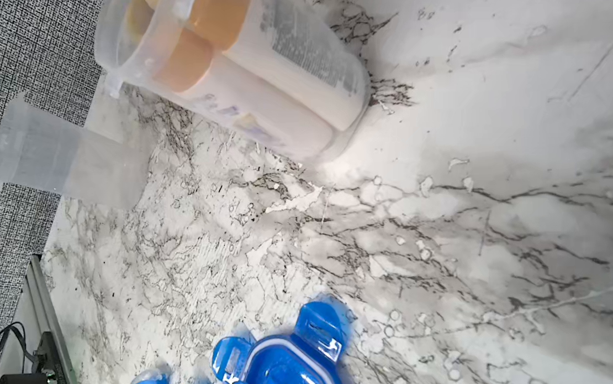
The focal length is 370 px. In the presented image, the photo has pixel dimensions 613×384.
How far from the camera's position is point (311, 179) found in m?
0.255

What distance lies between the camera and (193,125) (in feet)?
1.192

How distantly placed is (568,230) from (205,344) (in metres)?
0.231

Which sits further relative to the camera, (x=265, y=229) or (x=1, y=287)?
(x=1, y=287)

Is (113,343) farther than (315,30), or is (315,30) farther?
(113,343)

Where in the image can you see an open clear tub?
(230, 40)

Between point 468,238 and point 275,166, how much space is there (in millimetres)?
137

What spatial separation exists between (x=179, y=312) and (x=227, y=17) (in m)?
0.235

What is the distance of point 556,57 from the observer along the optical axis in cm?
19.2

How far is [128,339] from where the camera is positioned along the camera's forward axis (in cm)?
34.5

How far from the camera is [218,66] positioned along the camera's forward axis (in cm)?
16.9

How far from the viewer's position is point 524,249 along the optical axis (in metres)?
0.176

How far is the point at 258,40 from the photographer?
0.173 metres

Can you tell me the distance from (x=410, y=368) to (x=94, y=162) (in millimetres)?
337

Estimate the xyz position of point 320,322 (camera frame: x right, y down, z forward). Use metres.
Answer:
(0.007, 0.070, 0.213)

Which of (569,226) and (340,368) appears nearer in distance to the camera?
(569,226)

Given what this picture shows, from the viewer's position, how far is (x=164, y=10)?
0.136 meters

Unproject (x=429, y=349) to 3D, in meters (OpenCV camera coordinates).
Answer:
(0.056, 0.070, 0.184)
